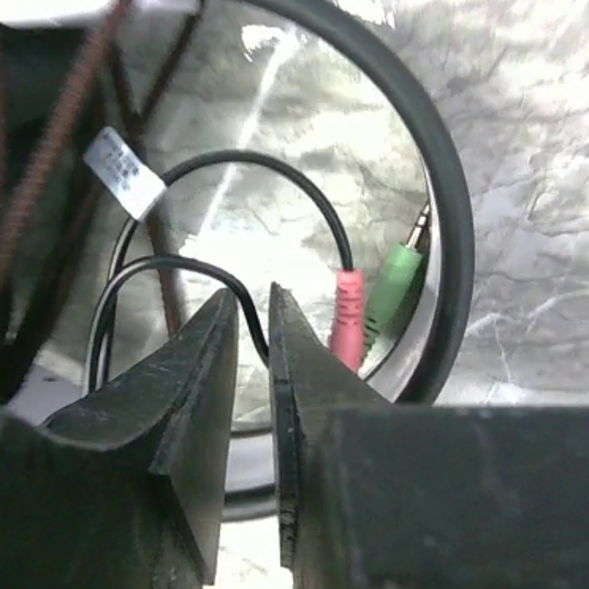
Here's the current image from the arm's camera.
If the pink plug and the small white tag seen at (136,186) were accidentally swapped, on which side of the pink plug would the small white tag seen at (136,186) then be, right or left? right
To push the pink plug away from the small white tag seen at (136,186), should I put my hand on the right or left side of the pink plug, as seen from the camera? left
